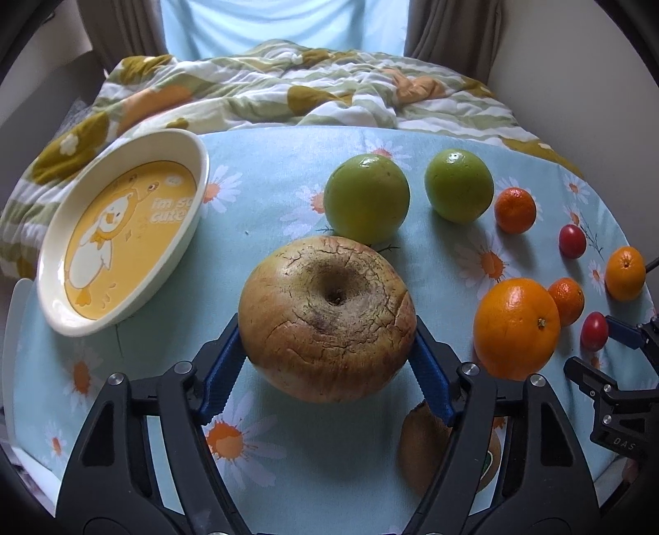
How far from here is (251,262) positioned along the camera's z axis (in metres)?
0.157

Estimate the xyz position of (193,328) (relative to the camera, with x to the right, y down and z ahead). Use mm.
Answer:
(-82, 47, 134)

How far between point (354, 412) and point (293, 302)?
0.261 feet

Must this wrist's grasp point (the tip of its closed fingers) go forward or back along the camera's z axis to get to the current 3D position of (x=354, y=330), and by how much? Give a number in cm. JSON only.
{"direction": "back", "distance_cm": 5.4}

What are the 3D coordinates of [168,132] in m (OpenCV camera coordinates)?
(-0.148, -0.110, 0.183)

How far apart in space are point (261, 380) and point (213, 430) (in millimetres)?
44

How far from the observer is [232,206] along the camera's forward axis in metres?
0.181

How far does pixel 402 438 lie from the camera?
0.303 feet

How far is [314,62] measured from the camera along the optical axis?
30.65 inches

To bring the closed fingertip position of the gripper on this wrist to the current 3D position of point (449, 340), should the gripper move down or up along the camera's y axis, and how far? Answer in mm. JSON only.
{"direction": "down", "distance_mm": 18}

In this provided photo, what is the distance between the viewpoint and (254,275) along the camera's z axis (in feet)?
0.302

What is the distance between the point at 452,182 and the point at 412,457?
0.157 m

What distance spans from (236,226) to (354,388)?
0.137m

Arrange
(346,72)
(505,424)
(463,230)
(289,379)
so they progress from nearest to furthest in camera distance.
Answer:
(289,379), (505,424), (463,230), (346,72)

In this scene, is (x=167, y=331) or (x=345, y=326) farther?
(x=167, y=331)

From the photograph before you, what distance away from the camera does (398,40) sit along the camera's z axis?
0.981 meters

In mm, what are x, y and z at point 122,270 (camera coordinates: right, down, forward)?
(-154, 15, 144)

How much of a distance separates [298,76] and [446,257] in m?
0.859

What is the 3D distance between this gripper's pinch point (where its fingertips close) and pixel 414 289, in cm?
5.8

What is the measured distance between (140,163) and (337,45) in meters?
1.321

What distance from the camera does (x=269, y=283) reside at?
0.277 feet

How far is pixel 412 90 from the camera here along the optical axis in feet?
2.039

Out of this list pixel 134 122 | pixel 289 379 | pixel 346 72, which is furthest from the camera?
pixel 346 72

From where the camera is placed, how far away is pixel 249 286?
0.294 feet

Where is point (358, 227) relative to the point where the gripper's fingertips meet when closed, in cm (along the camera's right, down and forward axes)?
(1.7, -4.8, 1.0)

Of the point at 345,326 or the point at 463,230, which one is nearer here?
the point at 345,326

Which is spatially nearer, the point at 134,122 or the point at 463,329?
the point at 463,329
